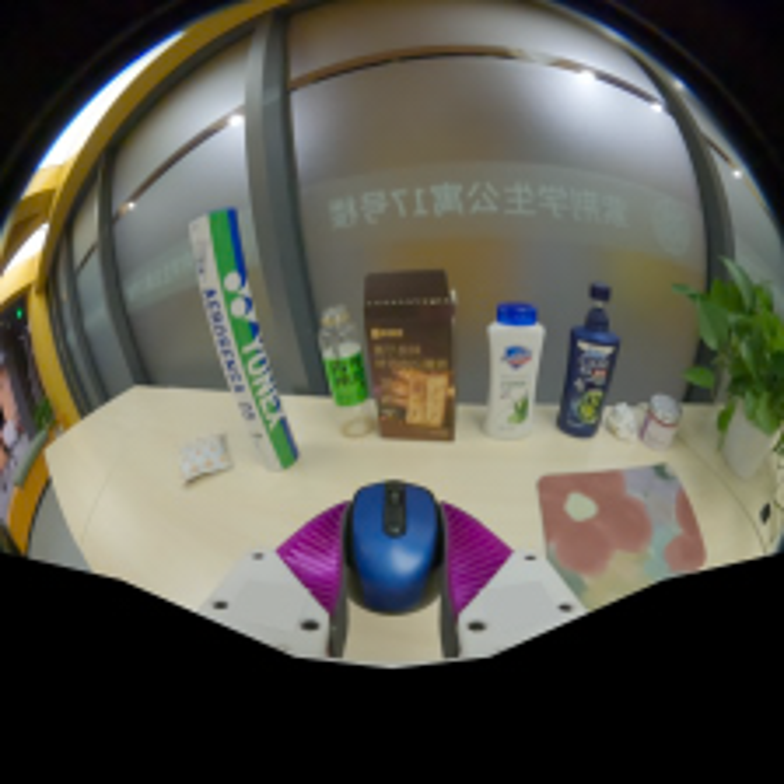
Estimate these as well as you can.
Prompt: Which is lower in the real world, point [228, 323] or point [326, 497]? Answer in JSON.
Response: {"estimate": "point [326, 497]"}

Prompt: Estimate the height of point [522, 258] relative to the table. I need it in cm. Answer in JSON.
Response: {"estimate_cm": 25.0}

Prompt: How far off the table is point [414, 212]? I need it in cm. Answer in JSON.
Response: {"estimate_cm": 34.4}

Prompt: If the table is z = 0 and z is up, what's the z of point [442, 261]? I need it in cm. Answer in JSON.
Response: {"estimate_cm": 24.4}

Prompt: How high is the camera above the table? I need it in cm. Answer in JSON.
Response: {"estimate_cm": 30.9}

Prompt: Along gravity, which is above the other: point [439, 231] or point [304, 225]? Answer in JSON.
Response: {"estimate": "point [304, 225]"}

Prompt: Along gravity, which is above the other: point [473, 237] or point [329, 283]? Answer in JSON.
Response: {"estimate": "point [473, 237]"}

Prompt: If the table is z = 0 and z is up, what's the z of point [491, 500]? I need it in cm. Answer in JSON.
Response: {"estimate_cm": 0.0}

